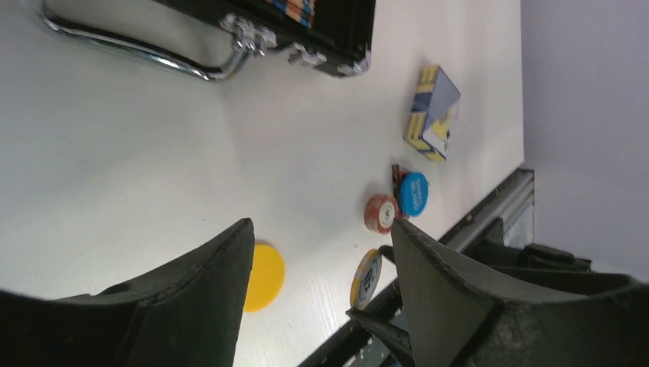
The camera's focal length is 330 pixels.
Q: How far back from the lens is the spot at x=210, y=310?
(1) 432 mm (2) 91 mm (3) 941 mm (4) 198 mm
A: (2) 91 mm
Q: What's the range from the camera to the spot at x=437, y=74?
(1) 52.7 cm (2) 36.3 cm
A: (2) 36.3 cm
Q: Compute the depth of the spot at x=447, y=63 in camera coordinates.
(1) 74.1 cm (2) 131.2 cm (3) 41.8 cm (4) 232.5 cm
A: (3) 41.8 cm
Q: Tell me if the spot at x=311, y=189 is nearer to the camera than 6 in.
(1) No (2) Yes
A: (1) No
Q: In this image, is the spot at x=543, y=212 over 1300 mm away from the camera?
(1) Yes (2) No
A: (2) No
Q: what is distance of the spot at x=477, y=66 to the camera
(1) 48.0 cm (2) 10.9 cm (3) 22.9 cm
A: (1) 48.0 cm
